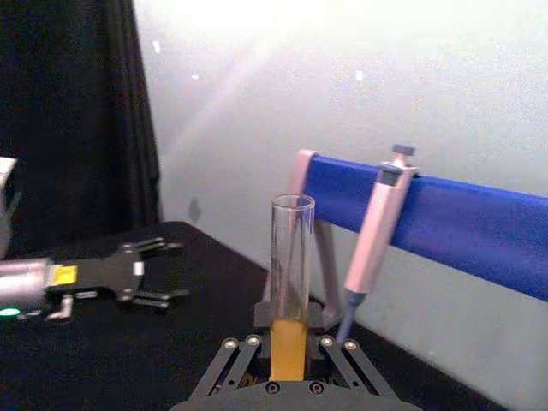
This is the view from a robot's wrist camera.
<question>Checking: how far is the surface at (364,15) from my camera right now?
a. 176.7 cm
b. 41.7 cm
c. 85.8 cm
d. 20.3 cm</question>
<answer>b</answer>
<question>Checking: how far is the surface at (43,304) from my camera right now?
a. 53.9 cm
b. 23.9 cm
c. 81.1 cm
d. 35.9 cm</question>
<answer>d</answer>
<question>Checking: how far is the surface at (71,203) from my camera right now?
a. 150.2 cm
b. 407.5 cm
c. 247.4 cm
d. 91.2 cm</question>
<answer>d</answer>
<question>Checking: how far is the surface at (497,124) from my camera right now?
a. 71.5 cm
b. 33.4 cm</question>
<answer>b</answer>
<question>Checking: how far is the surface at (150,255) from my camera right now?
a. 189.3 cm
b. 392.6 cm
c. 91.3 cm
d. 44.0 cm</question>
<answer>d</answer>
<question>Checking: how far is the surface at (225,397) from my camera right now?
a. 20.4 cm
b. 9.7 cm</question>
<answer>b</answer>
